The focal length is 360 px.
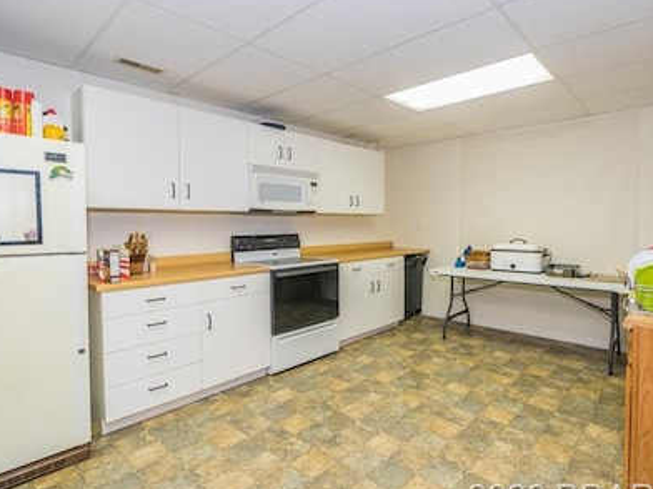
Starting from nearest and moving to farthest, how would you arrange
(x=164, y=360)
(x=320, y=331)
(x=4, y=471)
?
(x=4, y=471) < (x=164, y=360) < (x=320, y=331)

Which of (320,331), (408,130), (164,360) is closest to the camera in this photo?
(164,360)

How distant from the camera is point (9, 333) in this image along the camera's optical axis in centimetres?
194

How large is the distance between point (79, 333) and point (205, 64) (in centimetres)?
176

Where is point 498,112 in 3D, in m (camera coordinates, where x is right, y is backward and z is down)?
(1.65, -3.18, -1.26)

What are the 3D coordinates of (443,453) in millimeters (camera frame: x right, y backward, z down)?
(669, -2008, 1145)

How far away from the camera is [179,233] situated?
3173 millimetres

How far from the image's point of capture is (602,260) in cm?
328

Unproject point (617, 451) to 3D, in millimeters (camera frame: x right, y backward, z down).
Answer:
(1609, -1889, 1132)

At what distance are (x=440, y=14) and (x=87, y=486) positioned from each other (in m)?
2.87

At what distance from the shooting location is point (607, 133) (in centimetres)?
310

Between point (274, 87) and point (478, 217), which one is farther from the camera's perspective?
point (478, 217)

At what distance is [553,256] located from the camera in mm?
3558

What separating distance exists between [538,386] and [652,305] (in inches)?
56.6

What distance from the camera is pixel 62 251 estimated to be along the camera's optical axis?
80.3 inches

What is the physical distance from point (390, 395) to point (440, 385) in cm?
43

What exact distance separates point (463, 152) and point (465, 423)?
3.07m

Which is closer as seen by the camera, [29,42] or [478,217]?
[29,42]

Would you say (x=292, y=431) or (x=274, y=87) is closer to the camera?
(x=292, y=431)

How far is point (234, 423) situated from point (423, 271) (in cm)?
305

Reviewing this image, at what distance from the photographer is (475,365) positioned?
10.2ft

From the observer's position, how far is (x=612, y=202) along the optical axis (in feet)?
10.3

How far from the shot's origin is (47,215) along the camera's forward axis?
1.99 m
